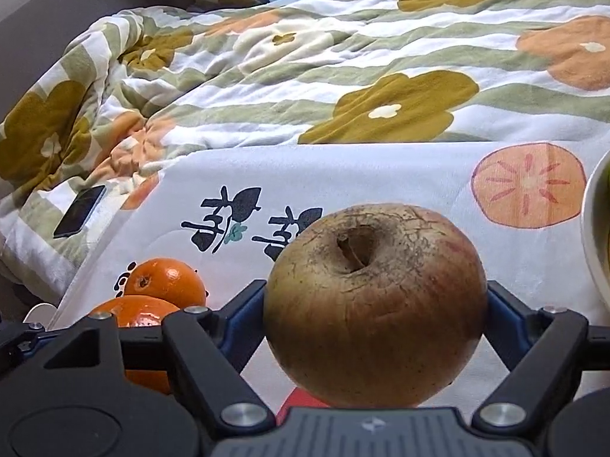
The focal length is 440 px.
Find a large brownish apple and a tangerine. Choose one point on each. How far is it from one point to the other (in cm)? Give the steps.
Large brownish apple: pixel (377, 298), depth ≈ 10.4 cm
Tangerine: pixel (166, 279), depth ≈ 24.8 cm
Difference across the image ≈ 13.2 cm
Depth difference = 24.8 - 10.4 = 14.4 cm
Total distance = sqrt(difference across the image^2 + depth difference^2) = sqrt(13.2^2 + 14.4^2) = 19.5 cm
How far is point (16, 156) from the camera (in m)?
0.749
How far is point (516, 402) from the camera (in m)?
0.060
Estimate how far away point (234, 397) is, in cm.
6.2
